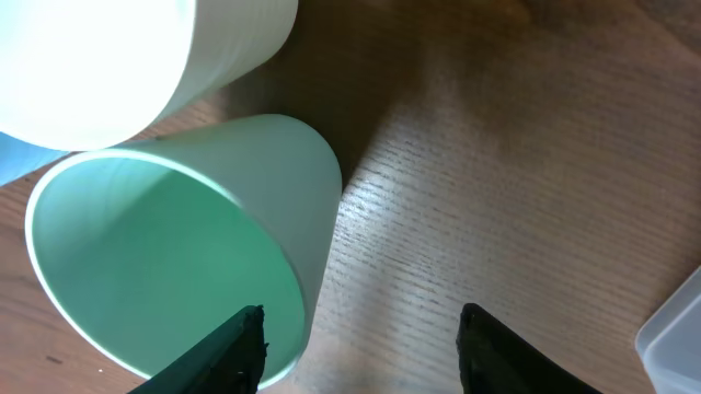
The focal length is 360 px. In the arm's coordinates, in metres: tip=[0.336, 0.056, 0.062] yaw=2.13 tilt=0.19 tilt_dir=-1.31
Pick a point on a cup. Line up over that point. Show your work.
Cup: at (179, 226)
Spot straight below the gripper: (380, 209)
Gap right in the image ≈ -0.073 m
Gap up in the image ≈ 0.004 m
Image right, in the arm's axes = (cos(yaw), sin(yaw)) = (cos(2.13), sin(2.13)) = (-0.531, 0.848)
Image up, in the arm's axes = (-sin(yaw), cos(yaw)) = (-0.848, -0.531)
Move = gap right * image right + gap up * image up = -0.073 * (-0.531, 0.848) + 0.004 * (-0.848, -0.531) = (0.035, -0.064) m
New position = tip + move = (0.336, 0.056) + (0.035, -0.064) = (0.371, -0.008) m
Distance to move = sqrt(0.035^2 + (-0.064)^2) = 0.073 m
Lined up before moving (within 0.02 m)? 0.073 >= 0.02, so no
